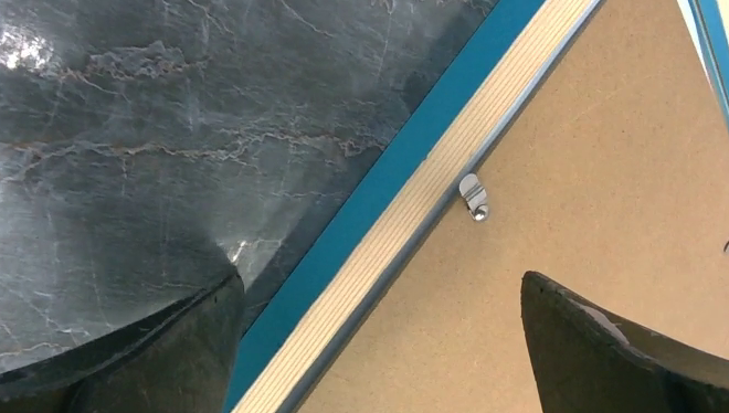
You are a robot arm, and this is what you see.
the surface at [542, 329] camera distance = 0.124 m.
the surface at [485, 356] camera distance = 0.207 m.
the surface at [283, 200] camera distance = 0.151 m.
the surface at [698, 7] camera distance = 0.187 m.
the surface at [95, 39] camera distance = 0.115 m.
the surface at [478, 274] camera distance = 0.187 m.
